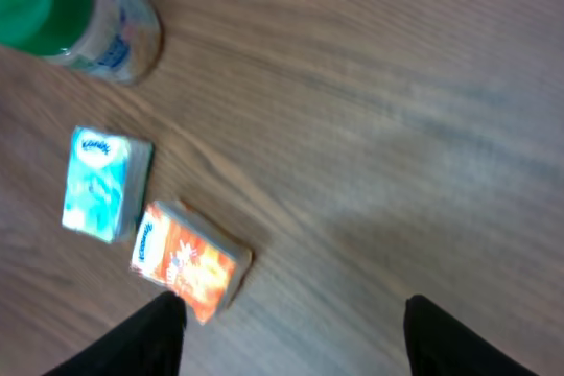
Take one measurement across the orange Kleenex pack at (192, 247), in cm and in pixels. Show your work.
Actual size ≈ 4.8 cm
Edge pixels: (166, 285), (210, 223)
Apparent size = √((210 - 166)² + (285 - 223)²) = 76 px
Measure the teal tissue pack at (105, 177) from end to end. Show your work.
Actual size ≈ 7.4 cm
Edge pixels: (94, 236), (114, 135)
Apparent size = √((114 - 94)² + (236 - 135)²) = 103 px
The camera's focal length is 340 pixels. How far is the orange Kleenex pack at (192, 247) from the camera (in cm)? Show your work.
Distance from the camera = focal length × actual size / apparent size = 340 × 4.8 / 76 = 21.5 cm
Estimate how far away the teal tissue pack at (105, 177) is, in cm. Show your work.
Distance from the camera = focal length × actual size / apparent size = 340 × 7.4 / 103 = 24.4 cm
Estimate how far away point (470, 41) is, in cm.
19.3
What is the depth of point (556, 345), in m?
0.18
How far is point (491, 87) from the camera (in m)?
0.19
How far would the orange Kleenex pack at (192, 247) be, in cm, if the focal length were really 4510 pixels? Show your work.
Distance from the camera = focal length × actual size / apparent size = 4510 × 4.8 / 76 = 284.8 cm
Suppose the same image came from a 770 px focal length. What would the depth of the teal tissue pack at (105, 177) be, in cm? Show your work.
Distance from the camera = focal length × actual size / apparent size = 770 × 7.4 / 103 = 55.3 cm
